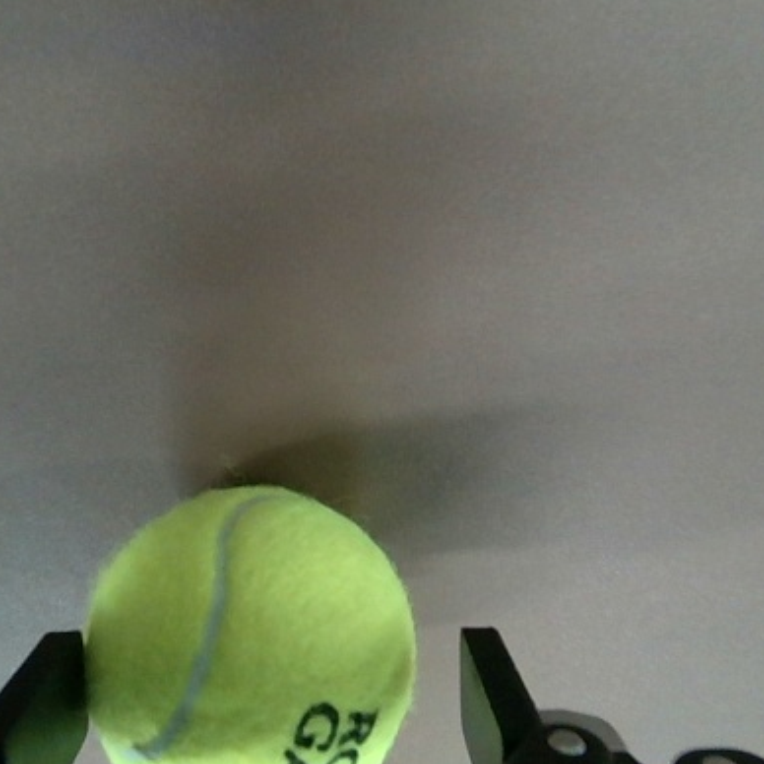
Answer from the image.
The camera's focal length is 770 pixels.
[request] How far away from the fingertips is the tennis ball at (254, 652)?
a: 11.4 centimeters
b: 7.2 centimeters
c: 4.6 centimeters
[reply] c
